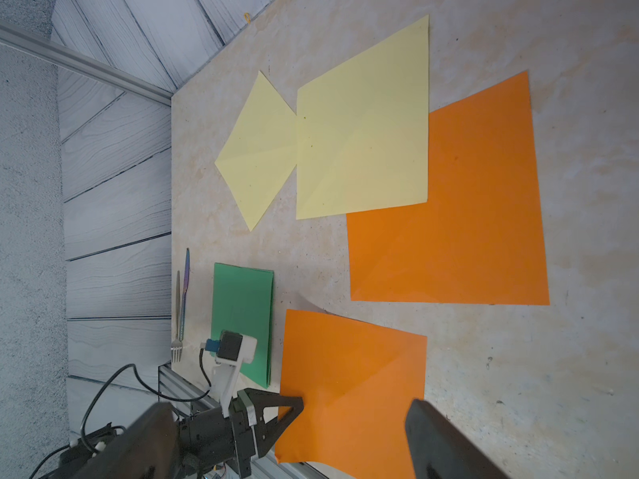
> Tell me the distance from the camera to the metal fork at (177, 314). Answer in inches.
26.2 inches
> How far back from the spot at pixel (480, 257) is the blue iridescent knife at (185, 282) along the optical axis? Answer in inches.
14.6 inches
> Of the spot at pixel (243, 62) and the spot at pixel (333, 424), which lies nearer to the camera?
The spot at pixel (333, 424)
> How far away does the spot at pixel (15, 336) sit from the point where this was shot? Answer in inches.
19.3 inches
